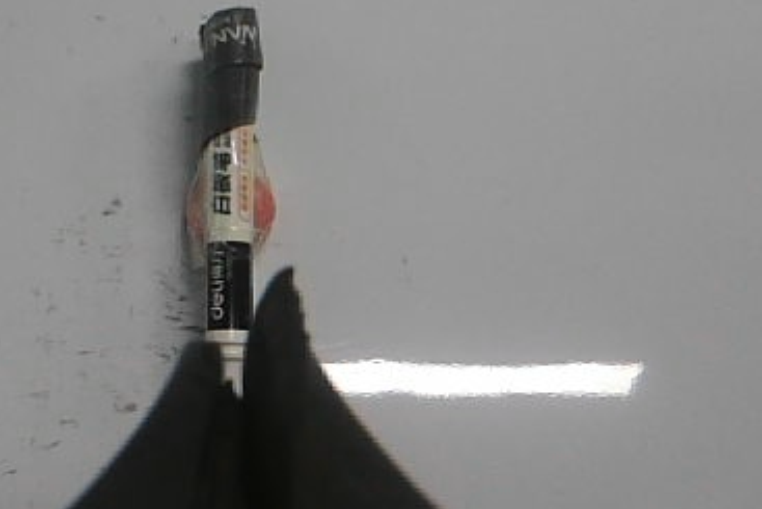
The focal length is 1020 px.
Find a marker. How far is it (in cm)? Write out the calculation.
Location: (233, 206)
Edges: (189, 199), (273, 199)
Span in pixels = 273 - 189 = 84 px
True span: about 2.8 cm
Distance = focal length * true span / span in pixels = 1020 * 2.8 / 84 = 34.0 cm
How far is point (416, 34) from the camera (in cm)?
36.9
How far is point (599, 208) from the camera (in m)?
0.356
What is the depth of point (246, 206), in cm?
32.8
